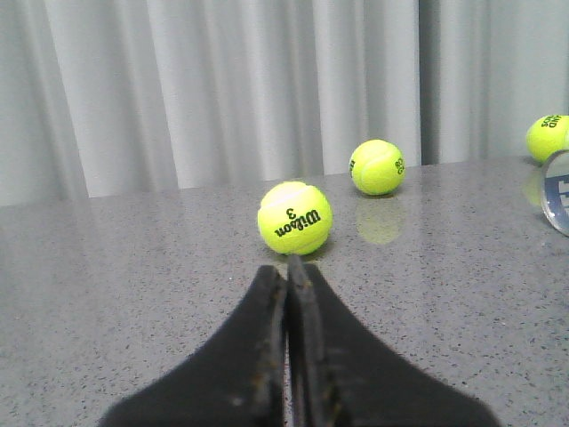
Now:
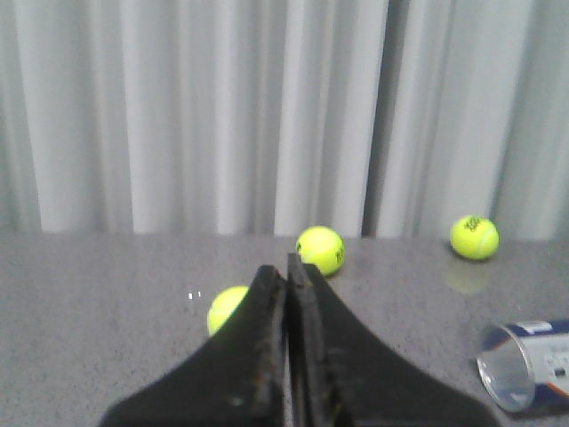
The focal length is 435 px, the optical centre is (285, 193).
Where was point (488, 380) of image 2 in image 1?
out of view
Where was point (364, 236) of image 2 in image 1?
[424, 162]
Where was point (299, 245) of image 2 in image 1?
[352, 162]
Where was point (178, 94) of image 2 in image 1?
[206, 33]
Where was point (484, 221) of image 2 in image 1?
[565, 117]
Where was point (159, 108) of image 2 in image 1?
[188, 49]
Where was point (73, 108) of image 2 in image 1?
[104, 61]
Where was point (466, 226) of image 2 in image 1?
[544, 124]
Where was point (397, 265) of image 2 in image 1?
[469, 178]
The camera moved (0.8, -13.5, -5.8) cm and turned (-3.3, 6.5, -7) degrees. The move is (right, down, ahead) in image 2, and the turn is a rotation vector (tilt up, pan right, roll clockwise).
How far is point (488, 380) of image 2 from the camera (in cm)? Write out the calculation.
Same point in image 1: out of view, so can't triangulate
Estimated depth ~ 43.0 cm
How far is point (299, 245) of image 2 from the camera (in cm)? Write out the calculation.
Same point in image 1: (352, 162)
Lens distortion: small
With the camera's turn undone = (352, 162) rotated by (3.3, -6.5, 7) degrees = (307, 143)
Shift in y = 143 - 245 = -102 px
Pixels from centre = 143 - 193 = -50 px
Depth = (focal length * move down - pixels from centre * move ahead) / shift = (435 * (-13.5) - (-50) * (-5.8)) / (-102) = (-5872.5 - 290) / (-102) = -6162.5 / (-102) = 60.4 cm
